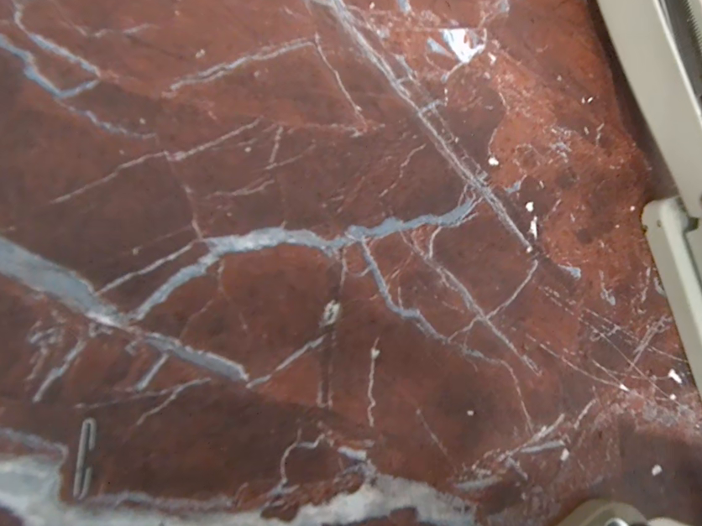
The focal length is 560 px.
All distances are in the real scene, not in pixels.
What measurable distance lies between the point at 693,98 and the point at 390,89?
0.08 meters

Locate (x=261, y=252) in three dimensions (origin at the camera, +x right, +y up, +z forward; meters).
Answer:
(-0.018, 0.003, 0.131)

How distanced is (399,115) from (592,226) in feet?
0.21

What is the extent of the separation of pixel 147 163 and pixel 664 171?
0.15 meters

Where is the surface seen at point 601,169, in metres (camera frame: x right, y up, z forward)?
(0.076, 0.027, 0.158)

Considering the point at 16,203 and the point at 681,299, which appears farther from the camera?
the point at 681,299

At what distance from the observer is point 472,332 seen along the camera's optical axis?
0.14 metres

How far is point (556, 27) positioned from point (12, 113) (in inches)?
5.44

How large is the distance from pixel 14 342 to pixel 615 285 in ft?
0.45

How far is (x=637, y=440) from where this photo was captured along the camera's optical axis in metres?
0.14

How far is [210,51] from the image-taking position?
0.449ft

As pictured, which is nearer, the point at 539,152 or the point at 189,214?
the point at 189,214

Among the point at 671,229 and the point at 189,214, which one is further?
the point at 671,229

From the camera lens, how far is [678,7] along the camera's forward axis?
145mm

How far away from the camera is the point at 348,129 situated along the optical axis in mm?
141

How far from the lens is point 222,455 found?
0.401 ft

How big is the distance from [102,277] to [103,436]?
0.03 meters

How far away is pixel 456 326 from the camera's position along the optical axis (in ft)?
0.45

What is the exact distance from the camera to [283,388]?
127 millimetres

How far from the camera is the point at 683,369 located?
152 millimetres

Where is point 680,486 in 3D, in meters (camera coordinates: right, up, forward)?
(0.092, -0.060, 0.145)
